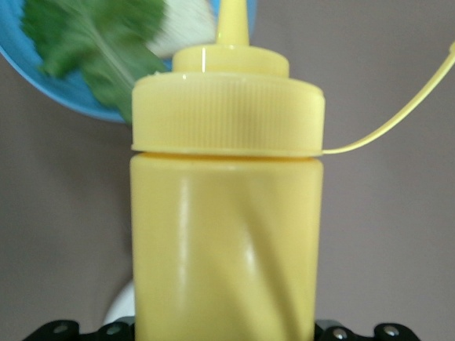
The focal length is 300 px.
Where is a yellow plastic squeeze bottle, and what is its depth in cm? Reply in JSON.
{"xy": [227, 175], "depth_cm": 6.9}
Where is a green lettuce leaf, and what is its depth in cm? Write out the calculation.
Location: (96, 37)
Opposite edges: (43, 61), (161, 61)
Apparent span = 161 - 43 = 118 px
True span ~ 8.7 cm
Depth = focal length * true span / apparent span = 300 * 8.7 / 118 = 22.1 cm
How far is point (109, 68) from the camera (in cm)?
22.8
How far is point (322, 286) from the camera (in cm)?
32.9
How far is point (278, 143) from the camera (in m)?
0.072
